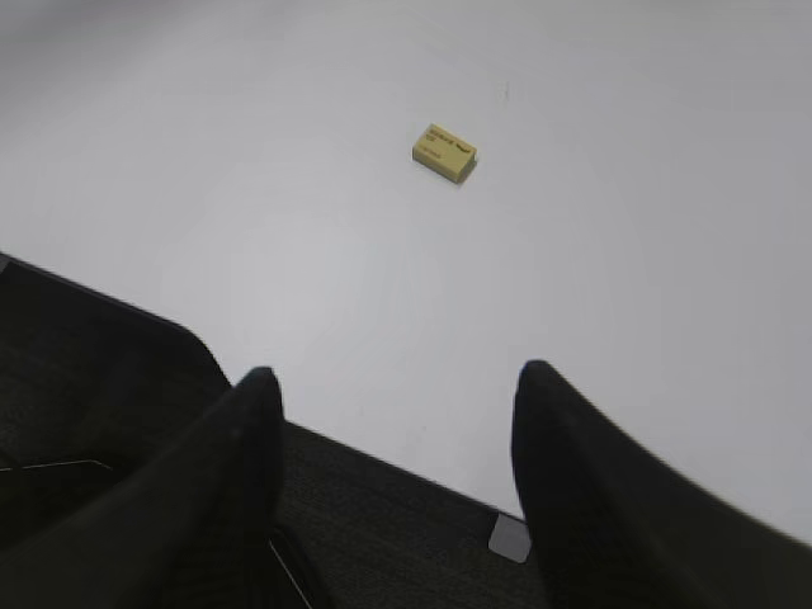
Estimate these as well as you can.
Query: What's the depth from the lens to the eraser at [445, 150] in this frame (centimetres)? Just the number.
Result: 36.0
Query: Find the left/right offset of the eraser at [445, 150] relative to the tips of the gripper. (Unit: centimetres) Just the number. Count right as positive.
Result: 3.0
